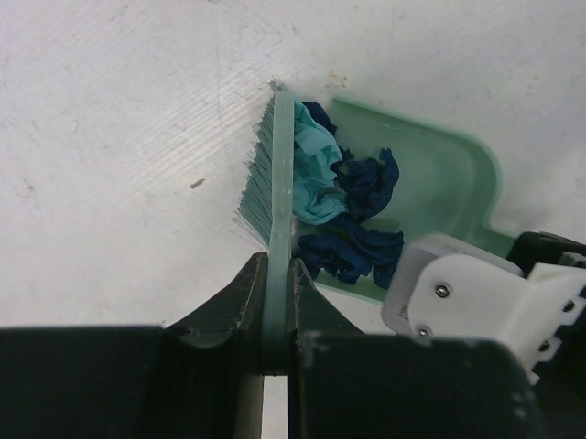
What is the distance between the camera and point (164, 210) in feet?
0.903

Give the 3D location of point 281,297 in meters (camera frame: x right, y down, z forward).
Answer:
(-0.003, 0.020, 0.096)

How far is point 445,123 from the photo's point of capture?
0.870 feet

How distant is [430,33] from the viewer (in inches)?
9.70

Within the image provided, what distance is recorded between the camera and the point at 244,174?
27.0 centimetres

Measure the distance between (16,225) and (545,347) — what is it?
0.344 m

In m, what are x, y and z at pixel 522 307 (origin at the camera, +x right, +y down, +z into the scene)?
(0.076, 0.028, 0.117)

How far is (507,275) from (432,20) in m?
0.202

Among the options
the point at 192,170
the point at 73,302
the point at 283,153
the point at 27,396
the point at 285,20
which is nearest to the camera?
the point at 27,396

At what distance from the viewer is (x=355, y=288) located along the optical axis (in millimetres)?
298

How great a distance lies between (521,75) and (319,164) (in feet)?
0.555

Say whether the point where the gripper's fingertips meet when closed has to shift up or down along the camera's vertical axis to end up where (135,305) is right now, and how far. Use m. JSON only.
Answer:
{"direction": "down", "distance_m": 0.051}

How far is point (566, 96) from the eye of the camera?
263mm

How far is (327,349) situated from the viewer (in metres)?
0.033

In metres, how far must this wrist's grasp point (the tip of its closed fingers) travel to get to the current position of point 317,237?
0.116

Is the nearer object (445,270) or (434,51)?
(445,270)

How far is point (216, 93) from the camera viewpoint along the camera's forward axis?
25.2 cm

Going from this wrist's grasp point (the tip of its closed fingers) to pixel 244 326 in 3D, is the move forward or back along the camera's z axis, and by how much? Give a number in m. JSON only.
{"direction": "back", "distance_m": 0.074}

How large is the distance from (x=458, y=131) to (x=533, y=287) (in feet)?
0.594

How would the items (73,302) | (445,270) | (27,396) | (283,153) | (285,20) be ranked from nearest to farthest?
(27,396), (445,270), (283,153), (285,20), (73,302)

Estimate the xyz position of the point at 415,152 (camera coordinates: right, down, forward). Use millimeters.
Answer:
(93, -54, 270)

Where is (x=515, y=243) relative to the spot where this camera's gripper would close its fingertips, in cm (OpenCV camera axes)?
(10.7, -0.8, 1.3)

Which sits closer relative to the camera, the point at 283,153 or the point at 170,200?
the point at 283,153

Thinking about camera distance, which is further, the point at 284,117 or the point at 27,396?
the point at 284,117

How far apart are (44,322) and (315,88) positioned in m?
0.290

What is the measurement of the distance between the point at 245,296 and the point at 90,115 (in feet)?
0.738

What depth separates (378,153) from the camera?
0.269 meters
